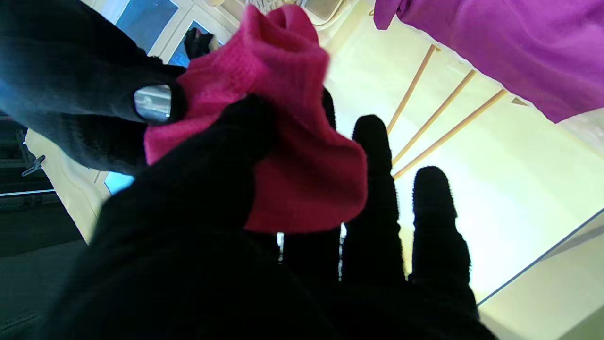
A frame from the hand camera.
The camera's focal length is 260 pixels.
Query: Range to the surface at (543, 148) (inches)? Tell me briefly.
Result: 17.2 inches.
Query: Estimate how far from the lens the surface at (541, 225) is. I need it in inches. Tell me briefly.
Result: Somewhere near 17.4 inches.
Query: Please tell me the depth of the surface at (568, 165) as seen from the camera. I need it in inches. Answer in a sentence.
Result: It's roughly 16.5 inches from the lens.
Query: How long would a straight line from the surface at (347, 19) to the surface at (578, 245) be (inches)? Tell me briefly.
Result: Straight line: 25.1 inches.
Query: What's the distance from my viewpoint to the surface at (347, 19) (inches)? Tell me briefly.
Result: Looks like 25.0 inches.
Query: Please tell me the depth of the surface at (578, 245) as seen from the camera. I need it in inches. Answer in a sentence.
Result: The surface at (578, 245) sits about 16.2 inches away.
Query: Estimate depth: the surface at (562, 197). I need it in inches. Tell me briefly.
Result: Close to 16.7 inches.
